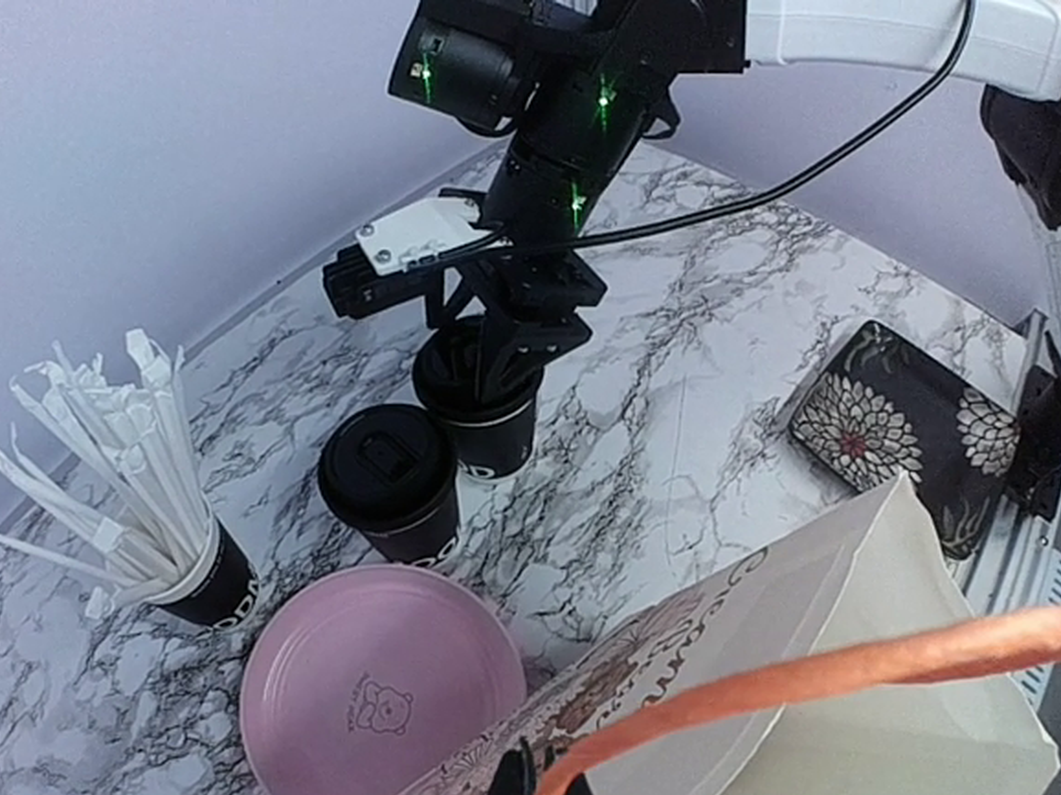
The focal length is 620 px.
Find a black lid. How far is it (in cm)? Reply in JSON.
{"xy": [390, 459], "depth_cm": 36.6}
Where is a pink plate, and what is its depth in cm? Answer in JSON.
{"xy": [382, 669], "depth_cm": 40.7}
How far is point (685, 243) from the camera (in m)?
0.646
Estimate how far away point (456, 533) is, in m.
0.443
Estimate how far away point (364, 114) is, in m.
0.621
